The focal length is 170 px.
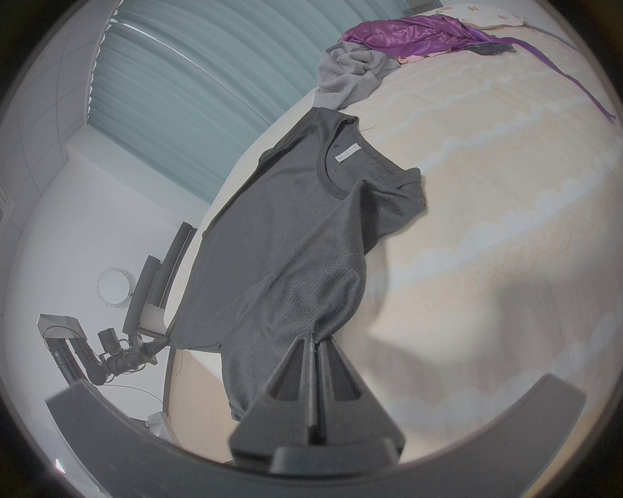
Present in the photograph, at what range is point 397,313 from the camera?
8.3 cm

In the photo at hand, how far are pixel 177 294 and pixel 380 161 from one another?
788mm

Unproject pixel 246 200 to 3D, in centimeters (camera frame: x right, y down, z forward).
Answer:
(-15.3, -11.3, 37.0)

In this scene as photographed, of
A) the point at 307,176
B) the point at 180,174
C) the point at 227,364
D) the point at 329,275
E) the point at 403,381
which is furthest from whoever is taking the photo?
the point at 180,174

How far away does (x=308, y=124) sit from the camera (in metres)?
0.29

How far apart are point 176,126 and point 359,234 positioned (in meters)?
2.37

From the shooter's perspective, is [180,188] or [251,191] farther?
[180,188]

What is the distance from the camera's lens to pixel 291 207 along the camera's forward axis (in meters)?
0.20

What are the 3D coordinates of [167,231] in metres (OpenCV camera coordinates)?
(-2.031, -0.242, 1.924)

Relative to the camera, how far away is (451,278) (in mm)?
71

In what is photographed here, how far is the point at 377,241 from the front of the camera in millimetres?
110

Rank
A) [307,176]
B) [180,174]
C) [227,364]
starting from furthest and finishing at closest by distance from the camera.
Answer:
[180,174] → [307,176] → [227,364]

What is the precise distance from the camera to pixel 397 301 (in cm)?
8.6

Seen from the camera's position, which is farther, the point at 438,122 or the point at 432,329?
the point at 438,122

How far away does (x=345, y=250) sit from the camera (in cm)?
10.1

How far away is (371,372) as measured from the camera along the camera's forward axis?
0.08 meters

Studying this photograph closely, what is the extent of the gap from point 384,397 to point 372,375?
0.52 inches

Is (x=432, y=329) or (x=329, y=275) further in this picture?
(x=329, y=275)

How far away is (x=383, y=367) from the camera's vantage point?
7.3 cm

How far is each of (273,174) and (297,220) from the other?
0.20 meters

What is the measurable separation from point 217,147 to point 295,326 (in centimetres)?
219.4

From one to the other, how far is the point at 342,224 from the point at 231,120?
193.1 cm

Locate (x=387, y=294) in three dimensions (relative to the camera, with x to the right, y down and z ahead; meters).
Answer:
(0.044, 0.027, 0.091)
